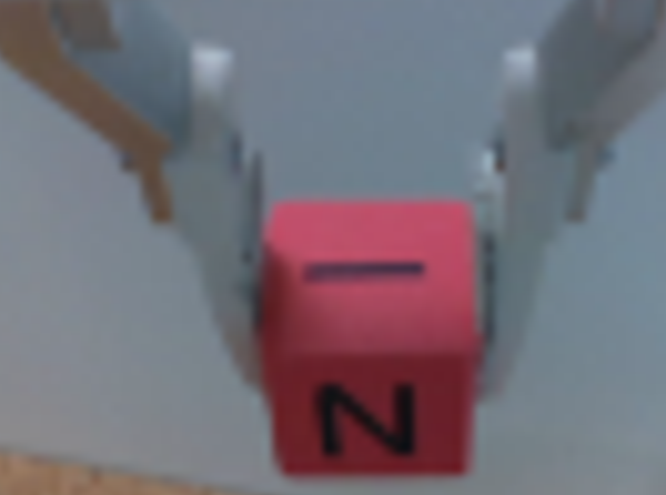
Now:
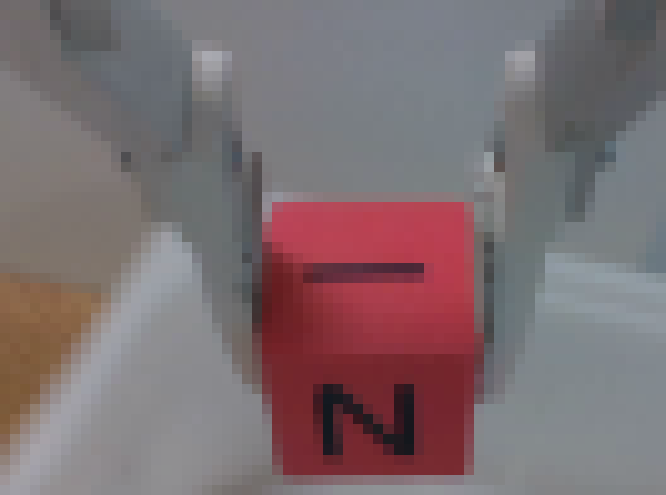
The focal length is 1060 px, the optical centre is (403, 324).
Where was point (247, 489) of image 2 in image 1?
out of view
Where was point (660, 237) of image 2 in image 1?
out of view
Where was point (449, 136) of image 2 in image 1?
out of view
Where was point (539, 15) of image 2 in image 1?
out of view
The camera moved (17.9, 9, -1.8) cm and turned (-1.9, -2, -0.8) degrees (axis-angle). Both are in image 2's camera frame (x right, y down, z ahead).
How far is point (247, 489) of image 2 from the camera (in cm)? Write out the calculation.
Match in image 1: out of view, so can't triangulate
Estimated depth ≈ 39.8 cm
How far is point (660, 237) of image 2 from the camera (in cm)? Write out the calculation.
Match in image 1: out of view, so can't triangulate
Estimated depth ≈ 44.9 cm
